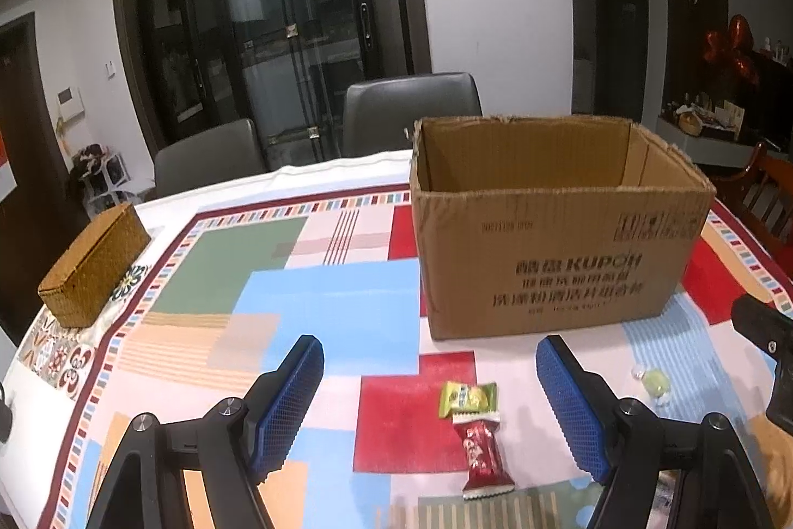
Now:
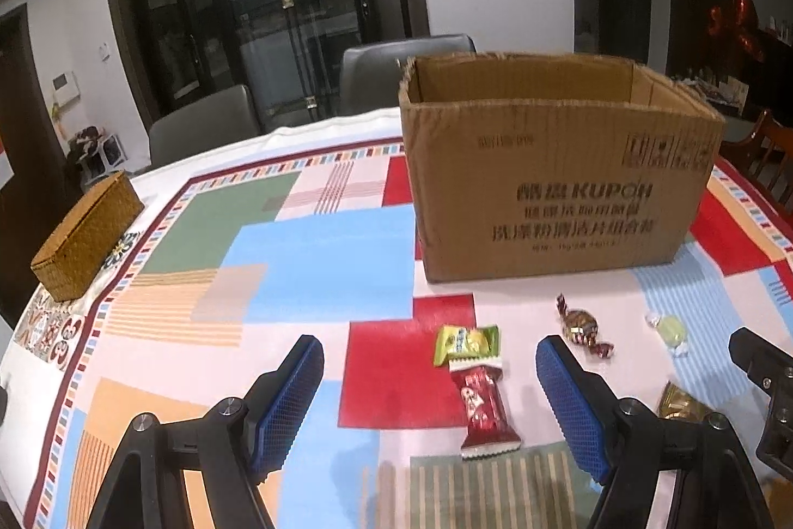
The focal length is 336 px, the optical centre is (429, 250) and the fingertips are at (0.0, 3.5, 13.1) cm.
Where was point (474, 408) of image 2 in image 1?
[474, 457]
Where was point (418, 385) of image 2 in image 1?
[424, 435]
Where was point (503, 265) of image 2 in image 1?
[502, 326]
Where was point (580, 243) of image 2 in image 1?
[573, 306]
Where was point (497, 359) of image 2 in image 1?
[495, 413]
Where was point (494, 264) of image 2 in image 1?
[493, 325]
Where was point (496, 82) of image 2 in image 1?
[499, 145]
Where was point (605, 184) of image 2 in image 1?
[597, 257]
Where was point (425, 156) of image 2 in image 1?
[433, 237]
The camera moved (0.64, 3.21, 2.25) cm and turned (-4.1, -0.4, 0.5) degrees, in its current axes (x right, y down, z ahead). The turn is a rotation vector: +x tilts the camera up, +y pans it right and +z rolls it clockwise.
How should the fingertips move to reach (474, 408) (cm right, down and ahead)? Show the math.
In image 1: (474, 457)
Lens distortion: too large to triangulate
Depth ≈ 17.8 cm
Right of the camera ≈ 2.6 cm
Down from the camera ≈ 9.1 cm
Offset = (right, down, depth) - fingertips = (2.6, 9.1, 17.8) - (0.0, 3.5, 13.1) = (2.6, 5.6, 4.7) cm
Between the fingers? no
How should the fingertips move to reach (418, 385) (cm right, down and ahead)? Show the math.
In image 1: (424, 435)
Lens distortion: too large to triangulate
Depth ≈ 21.0 cm
Right of the camera ≈ -0.8 cm
Down from the camera ≈ 8.9 cm
Offset = (right, down, depth) - fingertips = (-0.8, 8.9, 21.0) - (0.0, 3.5, 13.1) = (-0.8, 5.4, 7.9) cm
Between the fingers? no
